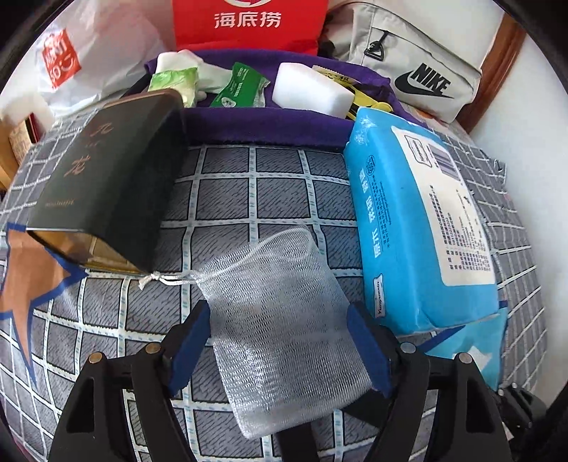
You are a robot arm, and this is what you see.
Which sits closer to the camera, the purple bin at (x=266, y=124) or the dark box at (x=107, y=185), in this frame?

The dark box.

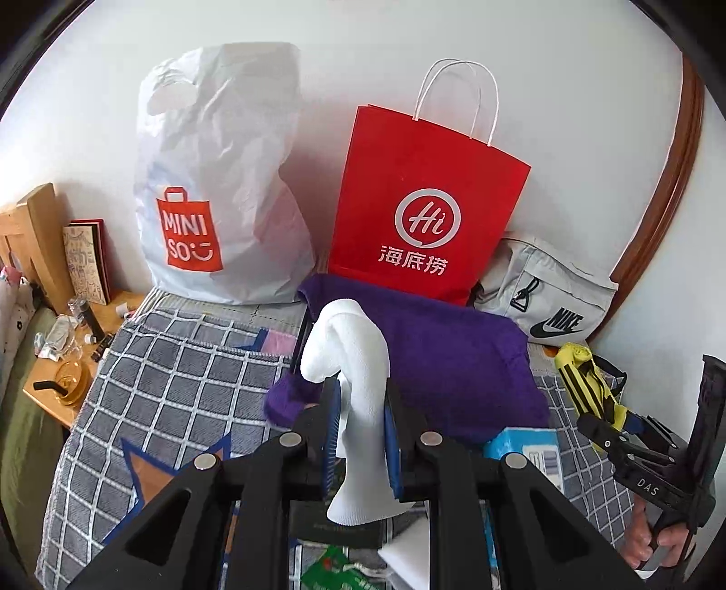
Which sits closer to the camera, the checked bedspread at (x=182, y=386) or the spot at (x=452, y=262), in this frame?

The checked bedspread at (x=182, y=386).

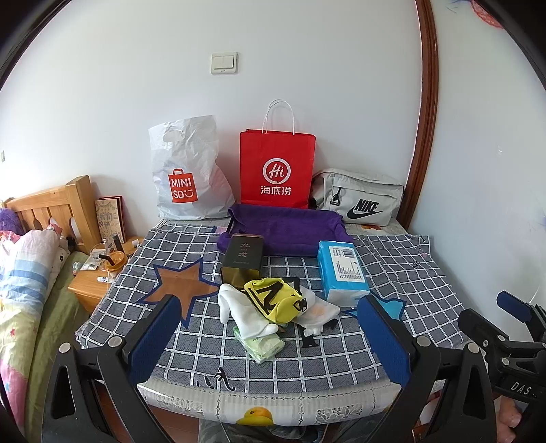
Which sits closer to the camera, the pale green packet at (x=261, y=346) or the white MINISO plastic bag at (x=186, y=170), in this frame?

The pale green packet.

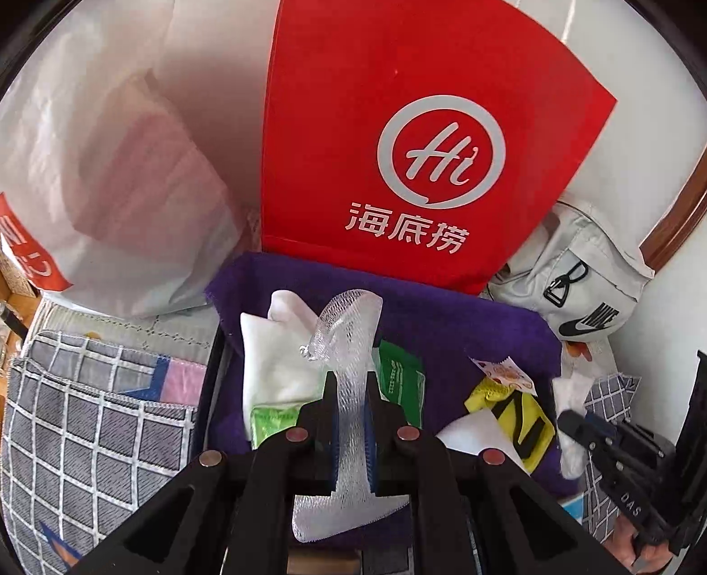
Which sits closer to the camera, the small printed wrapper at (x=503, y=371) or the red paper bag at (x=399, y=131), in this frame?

The red paper bag.

